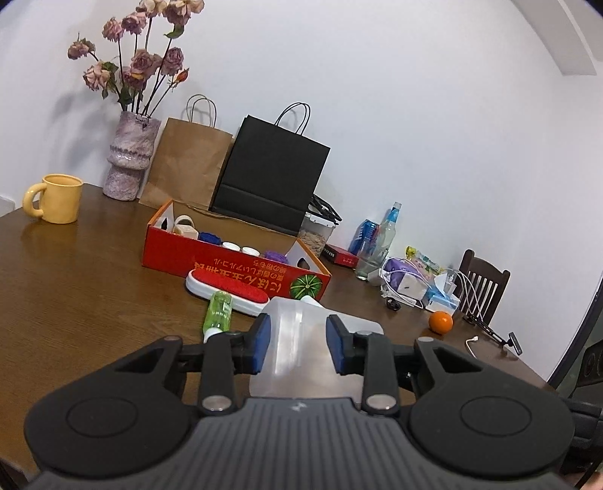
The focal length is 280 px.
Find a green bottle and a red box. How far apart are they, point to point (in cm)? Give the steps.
Green bottle: at (218, 308), depth ~ 34.4 cm
Red box: at (234, 259), depth ~ 44.7 cm
Gap in the image plane ~ 6.0 cm
Depth gap = 44.7 - 34.4 = 10.3 cm
Total distance = sqrt(gap in the image plane**2 + depth gap**2) = sqrt(6.0**2 + 10.3**2) = 11.9 cm
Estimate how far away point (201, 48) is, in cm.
65.4
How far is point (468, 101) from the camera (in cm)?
92.3
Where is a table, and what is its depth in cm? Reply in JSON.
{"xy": [75, 301], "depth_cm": 25.8}
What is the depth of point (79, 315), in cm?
24.4
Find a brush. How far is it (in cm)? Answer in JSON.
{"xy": [225, 288], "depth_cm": 40.1}
